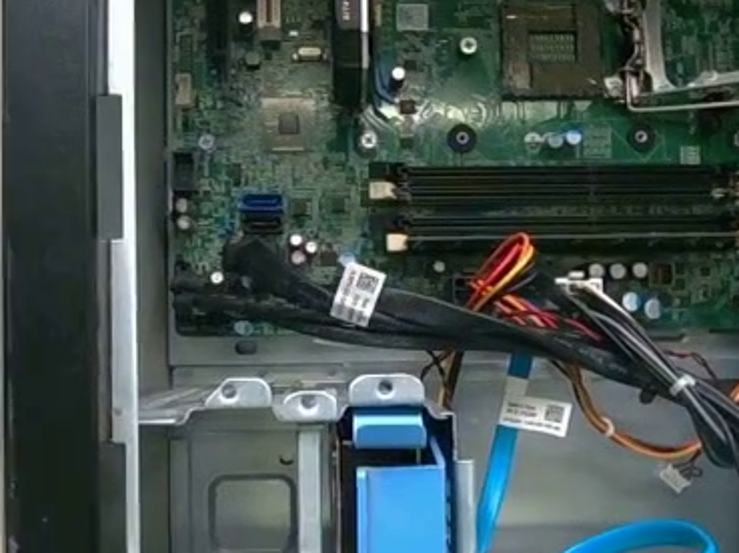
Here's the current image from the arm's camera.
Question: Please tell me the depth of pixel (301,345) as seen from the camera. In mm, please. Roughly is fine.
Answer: 333

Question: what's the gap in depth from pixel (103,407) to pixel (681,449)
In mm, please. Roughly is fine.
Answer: 151

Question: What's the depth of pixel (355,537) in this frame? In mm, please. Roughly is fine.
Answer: 186

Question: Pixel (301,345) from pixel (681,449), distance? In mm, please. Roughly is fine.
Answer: 160

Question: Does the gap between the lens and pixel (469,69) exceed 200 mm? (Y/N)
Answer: Y

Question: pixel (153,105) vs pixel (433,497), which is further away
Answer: pixel (153,105)

